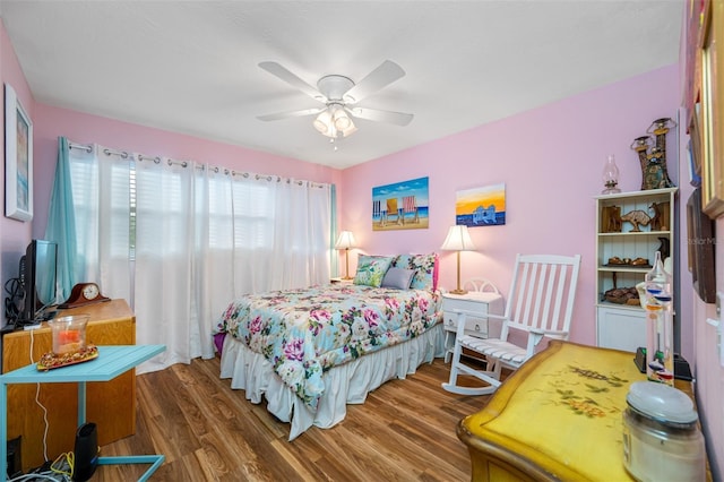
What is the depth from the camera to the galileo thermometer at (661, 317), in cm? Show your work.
Edges: (657, 251), (660, 382)
True size across the view ≈ 38.3 cm
Size in the image = √((660 − 657)² + (382 − 251)²) = 131 px
Focal length ≈ 300 px
Depth = focal length × true size / size in the image = 300 × 38.3 / 131 = 87.7 cm
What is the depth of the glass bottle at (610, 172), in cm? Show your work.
Edges: (609, 155), (611, 193)
True size across the view ≈ 28.3 cm
Size in the image = √((611 − 609)² + (193 − 155)²) = 38 px
Depth = focal length × true size / size in the image = 300 × 28.3 / 38 = 223.4 cm
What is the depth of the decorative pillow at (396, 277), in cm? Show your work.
Edges: (382, 279), (412, 279)
True size across the view ≈ 32.6 cm
Size in the image = 412 − 382 = 30 px
Depth = focal length × true size / size in the image = 300 × 32.6 / 30 = 326.0 cm
